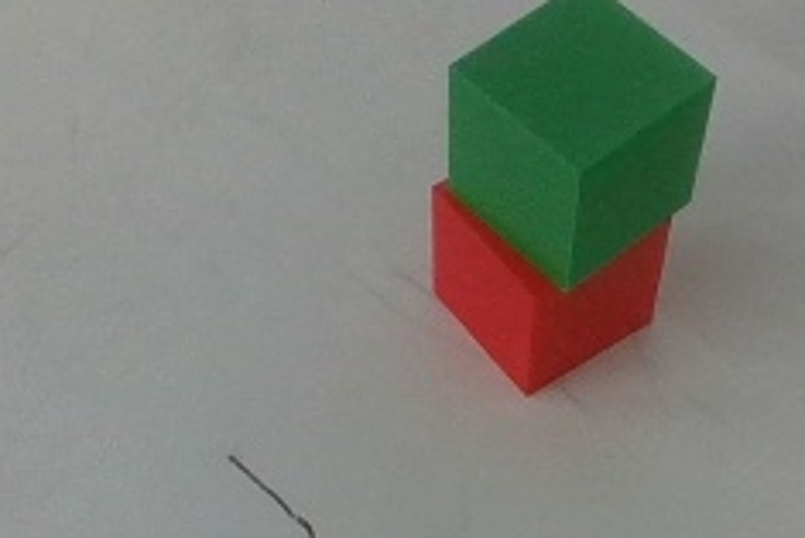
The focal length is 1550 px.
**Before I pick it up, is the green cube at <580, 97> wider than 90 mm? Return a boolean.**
False

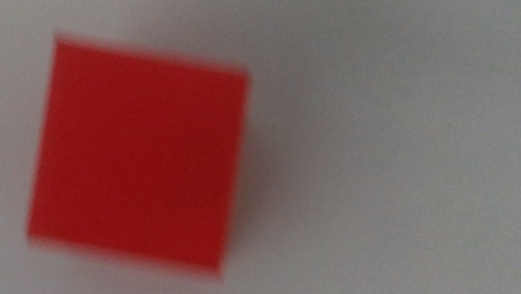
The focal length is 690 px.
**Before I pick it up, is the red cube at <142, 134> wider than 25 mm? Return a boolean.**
True

